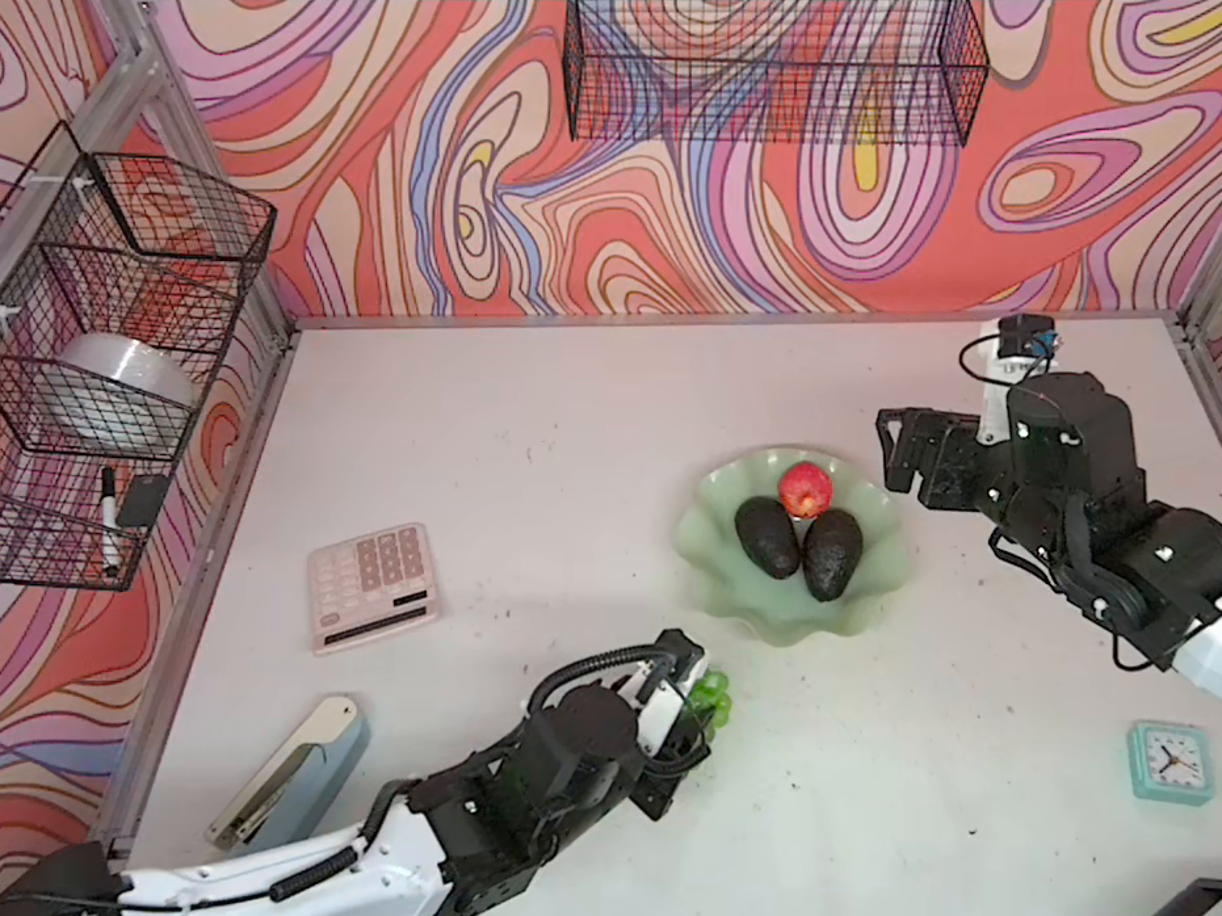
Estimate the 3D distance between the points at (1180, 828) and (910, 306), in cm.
68.1
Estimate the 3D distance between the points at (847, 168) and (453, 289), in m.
0.52
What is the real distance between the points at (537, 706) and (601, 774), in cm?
6.3
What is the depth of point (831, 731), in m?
0.90
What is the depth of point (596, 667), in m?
0.59
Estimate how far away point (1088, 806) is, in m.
0.85
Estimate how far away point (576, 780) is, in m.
0.62
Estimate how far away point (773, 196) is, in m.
1.15
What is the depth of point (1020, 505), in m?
0.63
